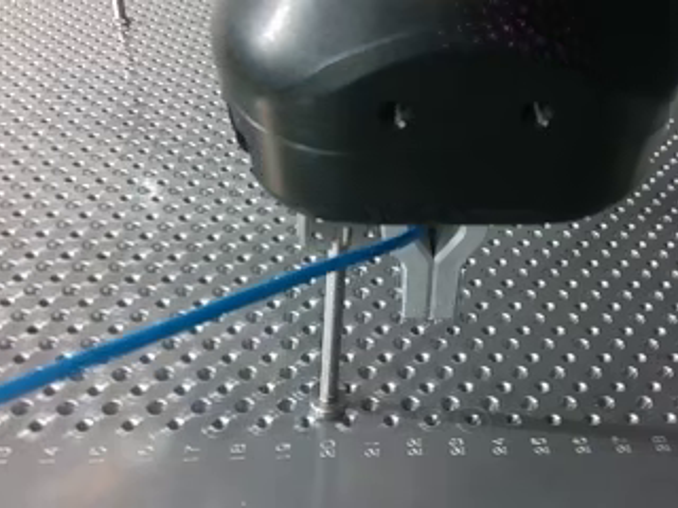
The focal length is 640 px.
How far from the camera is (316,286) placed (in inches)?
14.79

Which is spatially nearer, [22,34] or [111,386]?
[111,386]

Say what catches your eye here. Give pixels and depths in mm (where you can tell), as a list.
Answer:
- blue cable (166, 327)
- thin post (331, 339): 277 mm

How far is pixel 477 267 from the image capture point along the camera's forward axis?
0.40m

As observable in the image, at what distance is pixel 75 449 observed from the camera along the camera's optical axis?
0.944ft

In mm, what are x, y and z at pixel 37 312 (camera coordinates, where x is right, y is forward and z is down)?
(-159, 352, 31)

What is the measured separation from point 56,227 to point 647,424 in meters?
0.35

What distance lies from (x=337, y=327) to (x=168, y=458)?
0.312 feet

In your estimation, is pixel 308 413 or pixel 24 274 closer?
pixel 308 413

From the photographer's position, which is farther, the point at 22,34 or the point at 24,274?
the point at 22,34

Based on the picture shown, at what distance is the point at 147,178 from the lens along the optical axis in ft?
1.49

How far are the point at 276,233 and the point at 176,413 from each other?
0.473 feet

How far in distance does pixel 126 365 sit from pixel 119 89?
0.31m

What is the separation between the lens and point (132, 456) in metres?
0.29

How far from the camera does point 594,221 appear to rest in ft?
1.44

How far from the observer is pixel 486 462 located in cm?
28.8

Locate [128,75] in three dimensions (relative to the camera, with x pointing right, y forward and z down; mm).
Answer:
(-182, 580, -155)

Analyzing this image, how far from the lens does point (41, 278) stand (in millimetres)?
373
